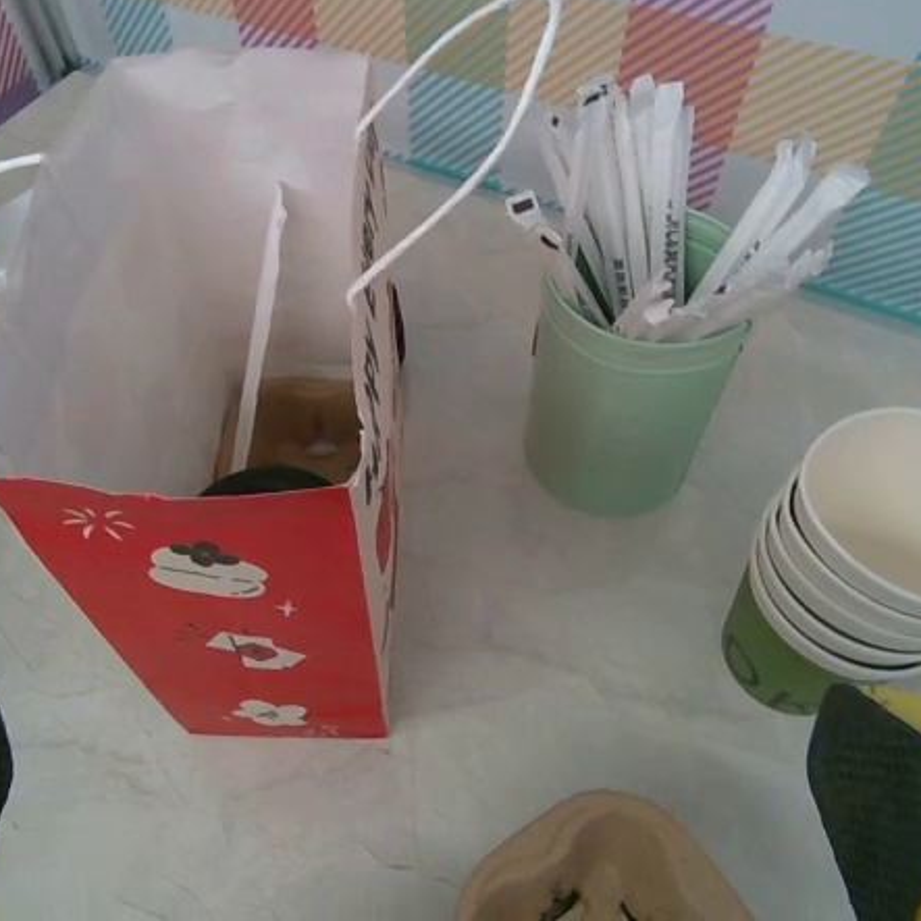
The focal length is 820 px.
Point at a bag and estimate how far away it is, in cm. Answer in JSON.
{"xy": [194, 265], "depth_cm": 43.7}
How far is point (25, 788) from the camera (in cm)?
42.6
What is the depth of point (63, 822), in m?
0.42
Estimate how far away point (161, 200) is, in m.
0.39
